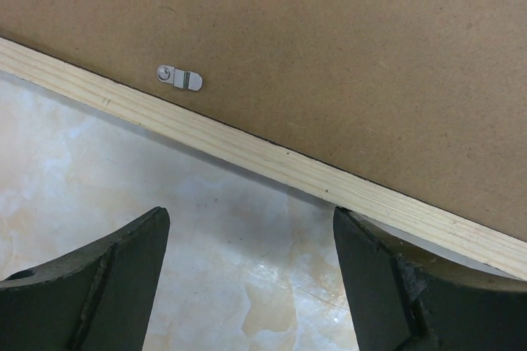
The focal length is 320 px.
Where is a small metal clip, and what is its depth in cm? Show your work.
Position in the image: (186, 80)
Opposite edges: (157, 72), (201, 84)
Apparent size = sqrt((201 - 157)^2 + (84 - 72)^2) = 46 px
Actual size: about 2.3 cm
Distance = focal length * actual size / apparent size = 320 * 2.3 / 46 = 16.0 cm
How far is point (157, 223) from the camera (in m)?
0.131
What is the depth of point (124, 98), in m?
0.146
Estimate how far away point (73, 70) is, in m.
0.147
